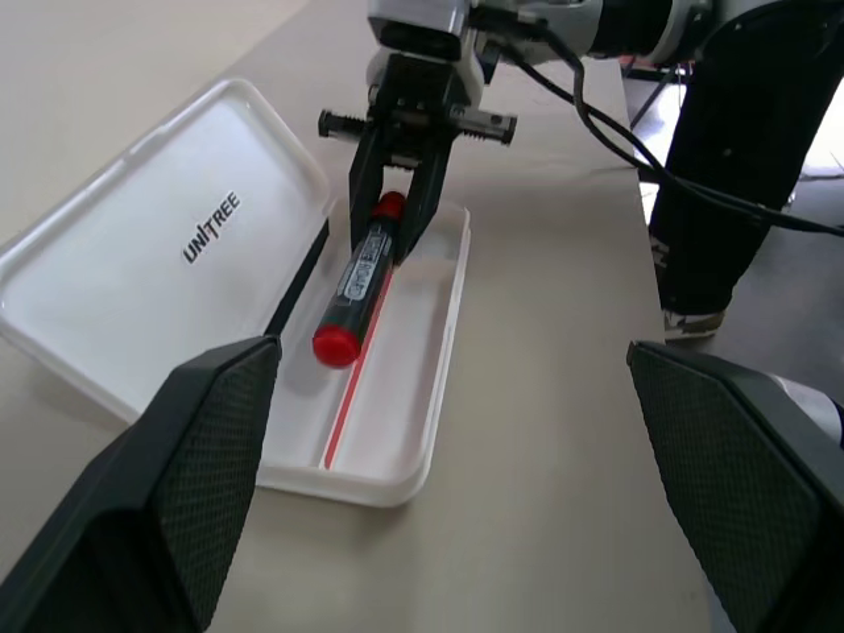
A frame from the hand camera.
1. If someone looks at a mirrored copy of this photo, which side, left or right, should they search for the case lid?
Right
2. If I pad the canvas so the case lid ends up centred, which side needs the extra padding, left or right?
Left
